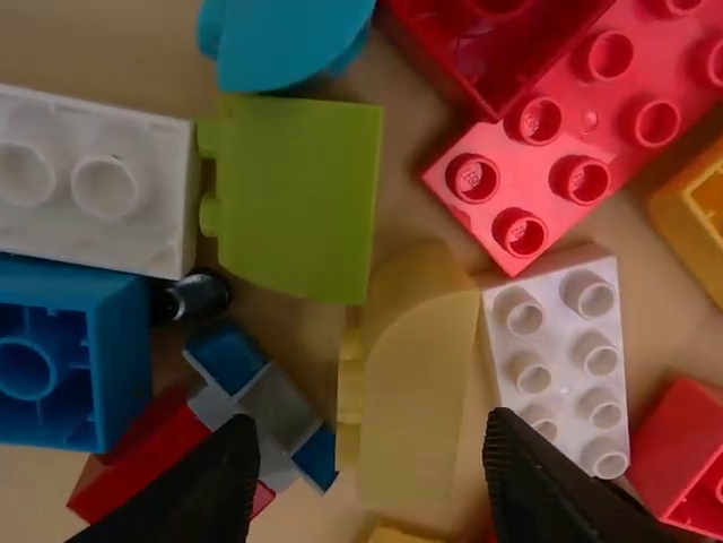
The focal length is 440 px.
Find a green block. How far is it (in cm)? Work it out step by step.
Pixel: (299, 198)
Endpoints: (275, 289), (291, 99)
Size in the image = √((291 - 275)² + (289 - 99)²) = 191 px
Real size ≈ 3.2 cm
Distance = focal length · real size / size in the image = 440 · 3.2 / 191 = 7.4 cm
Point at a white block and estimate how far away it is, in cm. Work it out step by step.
Pixel: (559, 363)
Endpoints: (496, 375), (622, 365)
Size in the image = √((622 - 496)² + (375 - 365)²) = 126 px
Real size ≈ 3.0 cm
Distance = focal length · real size / size in the image = 440 · 3.0 / 126 = 10.5 cm
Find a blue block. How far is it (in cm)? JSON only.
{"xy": [68, 363], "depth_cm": 8.4}
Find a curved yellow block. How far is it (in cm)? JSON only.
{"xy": [418, 379], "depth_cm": 8.1}
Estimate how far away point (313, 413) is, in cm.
11.2
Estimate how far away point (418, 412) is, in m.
0.08
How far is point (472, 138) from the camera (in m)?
0.09
